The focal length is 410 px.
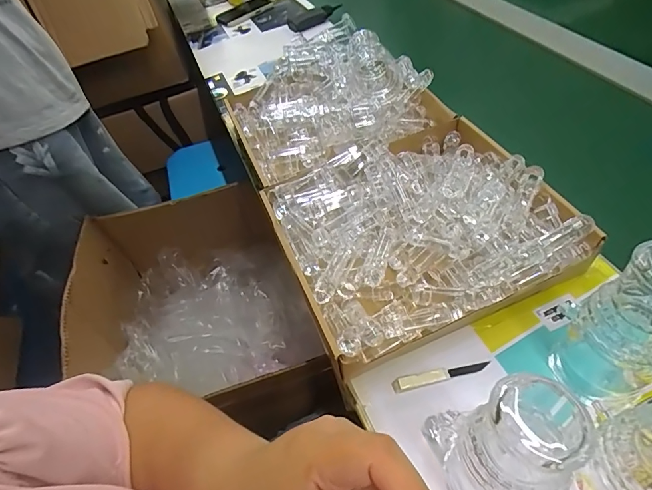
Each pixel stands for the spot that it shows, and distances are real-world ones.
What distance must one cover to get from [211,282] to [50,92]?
1.595 feet

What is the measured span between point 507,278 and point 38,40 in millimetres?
819

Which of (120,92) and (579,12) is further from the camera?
(579,12)

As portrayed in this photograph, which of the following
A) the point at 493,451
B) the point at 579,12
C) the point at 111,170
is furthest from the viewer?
the point at 579,12

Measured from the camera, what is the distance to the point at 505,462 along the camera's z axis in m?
0.260

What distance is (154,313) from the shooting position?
0.894 metres

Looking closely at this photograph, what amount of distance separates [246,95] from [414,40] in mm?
858

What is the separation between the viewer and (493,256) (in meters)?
0.441

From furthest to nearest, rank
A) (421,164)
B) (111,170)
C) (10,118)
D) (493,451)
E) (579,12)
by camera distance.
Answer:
(579,12) > (111,170) > (10,118) > (421,164) > (493,451)

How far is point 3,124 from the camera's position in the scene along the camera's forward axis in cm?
64.1

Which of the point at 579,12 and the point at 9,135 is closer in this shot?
the point at 9,135

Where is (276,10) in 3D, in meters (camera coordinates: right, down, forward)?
(-0.131, -0.619, 1.095)

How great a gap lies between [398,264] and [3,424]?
0.390 meters

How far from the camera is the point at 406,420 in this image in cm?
40.2

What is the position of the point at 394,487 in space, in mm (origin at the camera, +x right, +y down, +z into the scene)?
(27, 97, 166)

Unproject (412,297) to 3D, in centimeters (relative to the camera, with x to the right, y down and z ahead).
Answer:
(9.7, 6.0, 46.7)

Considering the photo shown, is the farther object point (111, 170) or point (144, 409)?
point (111, 170)

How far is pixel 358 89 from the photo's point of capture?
68.9 centimetres

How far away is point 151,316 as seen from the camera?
0.900m

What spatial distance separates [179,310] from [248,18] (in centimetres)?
77.4

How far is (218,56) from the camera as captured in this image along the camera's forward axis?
104.4cm

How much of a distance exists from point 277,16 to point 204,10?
286 millimetres

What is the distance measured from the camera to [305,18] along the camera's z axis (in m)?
1.019
